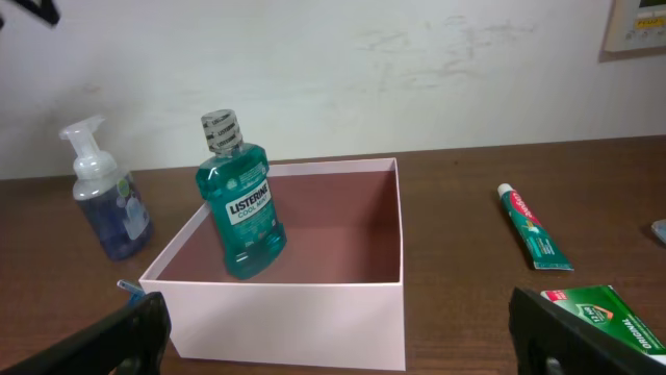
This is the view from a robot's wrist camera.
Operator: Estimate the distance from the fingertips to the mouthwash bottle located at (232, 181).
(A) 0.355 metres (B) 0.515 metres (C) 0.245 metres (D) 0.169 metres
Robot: C
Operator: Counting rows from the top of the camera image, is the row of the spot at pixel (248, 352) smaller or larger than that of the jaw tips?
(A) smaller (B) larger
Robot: B
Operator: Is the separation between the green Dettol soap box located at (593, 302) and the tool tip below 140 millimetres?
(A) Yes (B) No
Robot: B
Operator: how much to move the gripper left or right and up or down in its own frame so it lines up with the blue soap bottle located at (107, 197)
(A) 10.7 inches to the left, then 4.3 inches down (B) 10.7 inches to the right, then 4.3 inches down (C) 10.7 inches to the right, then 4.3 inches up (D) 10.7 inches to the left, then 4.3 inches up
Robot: A
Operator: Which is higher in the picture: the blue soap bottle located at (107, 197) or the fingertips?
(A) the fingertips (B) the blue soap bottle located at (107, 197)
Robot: B
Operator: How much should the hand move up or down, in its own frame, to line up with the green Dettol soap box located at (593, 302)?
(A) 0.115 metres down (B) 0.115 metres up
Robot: A
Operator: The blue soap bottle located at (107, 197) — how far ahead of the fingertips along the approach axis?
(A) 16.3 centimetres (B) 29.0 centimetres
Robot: B
